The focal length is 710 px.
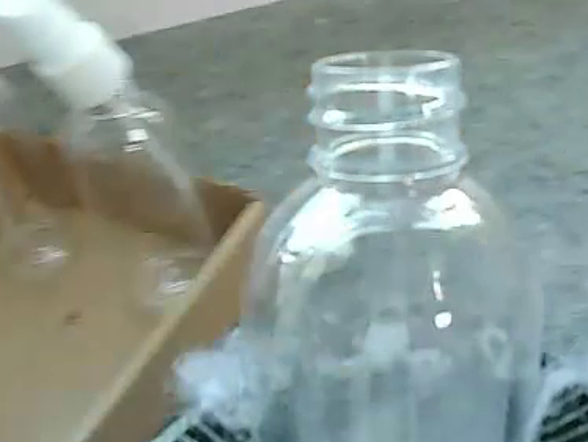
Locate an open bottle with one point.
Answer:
(387, 249)

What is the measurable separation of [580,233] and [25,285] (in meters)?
0.241

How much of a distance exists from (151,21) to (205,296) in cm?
26.1

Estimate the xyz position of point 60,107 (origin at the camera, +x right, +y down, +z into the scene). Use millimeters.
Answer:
(-125, -60, 397)

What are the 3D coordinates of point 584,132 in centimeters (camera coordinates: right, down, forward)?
(13.6, -4.1, 33.0)

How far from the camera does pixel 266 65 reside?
399mm

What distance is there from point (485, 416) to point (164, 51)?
35.4 centimetres

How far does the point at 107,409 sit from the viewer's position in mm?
234

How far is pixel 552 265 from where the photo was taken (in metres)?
0.283

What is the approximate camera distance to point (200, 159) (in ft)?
1.162

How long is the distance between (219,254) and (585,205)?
0.158 m

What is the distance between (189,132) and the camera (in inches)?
14.52

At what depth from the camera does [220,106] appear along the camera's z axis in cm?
37.9

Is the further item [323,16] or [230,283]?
[323,16]

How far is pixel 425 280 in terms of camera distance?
0.105 metres

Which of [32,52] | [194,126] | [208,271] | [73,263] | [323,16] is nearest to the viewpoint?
[32,52]

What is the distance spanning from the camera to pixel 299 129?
0.359 meters

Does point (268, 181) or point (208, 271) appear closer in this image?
point (208, 271)
